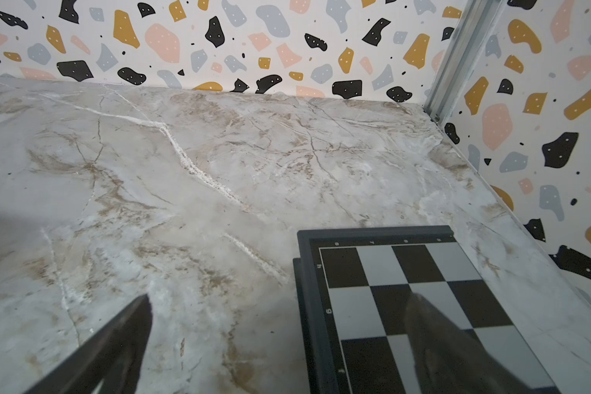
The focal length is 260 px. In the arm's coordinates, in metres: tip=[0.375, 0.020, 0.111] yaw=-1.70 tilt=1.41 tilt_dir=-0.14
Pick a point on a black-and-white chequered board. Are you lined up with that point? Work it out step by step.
Black-and-white chequered board: at (371, 268)
Going straight down, the gripper lands: below the image
Gap right in the image ~ 0.064 m
Gap up in the image ~ 0.056 m
Image right, in the arm's axes = (cos(yaw), sin(yaw)) = (cos(-1.70), sin(-1.70)) = (-0.129, -0.992)
Image up, in the arm's axes = (-sin(yaw), cos(yaw)) = (0.992, -0.129)
Move = gap right * image right + gap up * image up = 0.064 * (-0.129, -0.992) + 0.056 * (0.992, -0.129) = (0.047, -0.071) m
Goal = tip + move = (0.375, 0.020) + (0.047, -0.071) = (0.422, -0.051) m
Distance to move = sqrt(0.047**2 + (-0.071)**2) = 0.085 m
Lined up (within 0.02 m)? 0.085 >= 0.02, so no
